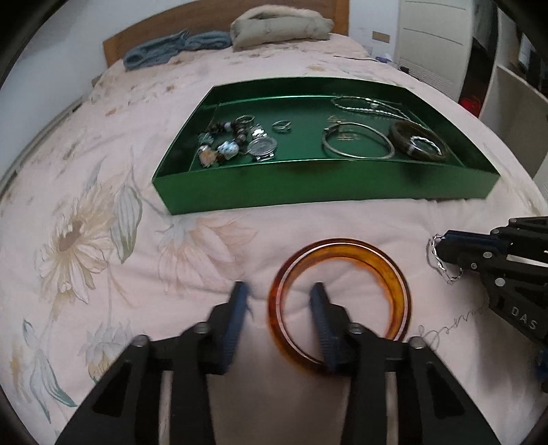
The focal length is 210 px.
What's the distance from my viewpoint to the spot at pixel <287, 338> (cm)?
9 cm
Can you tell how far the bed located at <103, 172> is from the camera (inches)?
7 in
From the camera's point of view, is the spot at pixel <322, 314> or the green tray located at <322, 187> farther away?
the green tray located at <322, 187>
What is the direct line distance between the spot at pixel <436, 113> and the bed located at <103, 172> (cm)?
42 cm
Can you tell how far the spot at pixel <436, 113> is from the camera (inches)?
7 in
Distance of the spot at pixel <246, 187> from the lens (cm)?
12 cm
